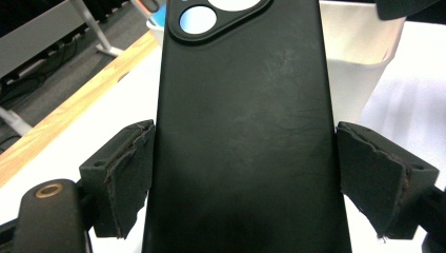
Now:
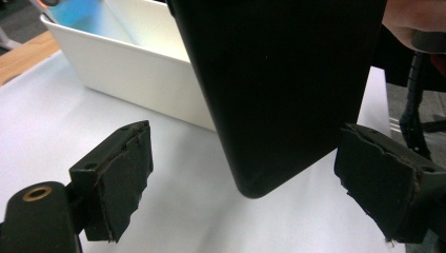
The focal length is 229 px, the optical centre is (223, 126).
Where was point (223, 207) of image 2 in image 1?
hidden
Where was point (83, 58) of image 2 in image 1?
hidden
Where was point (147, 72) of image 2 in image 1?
hidden
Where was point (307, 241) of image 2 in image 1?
hidden
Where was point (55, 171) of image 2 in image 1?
hidden
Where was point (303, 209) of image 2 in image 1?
hidden
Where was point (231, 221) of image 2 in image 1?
hidden
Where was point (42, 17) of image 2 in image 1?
[147, 23]
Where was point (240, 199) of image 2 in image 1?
hidden
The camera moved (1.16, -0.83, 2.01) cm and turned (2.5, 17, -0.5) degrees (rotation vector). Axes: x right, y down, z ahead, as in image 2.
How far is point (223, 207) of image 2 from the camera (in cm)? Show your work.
In image 1: hidden, so can't triangulate
Depth: about 21.9 cm
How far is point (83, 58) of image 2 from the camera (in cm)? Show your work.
In image 1: hidden, so can't triangulate
Depth: about 25.5 cm
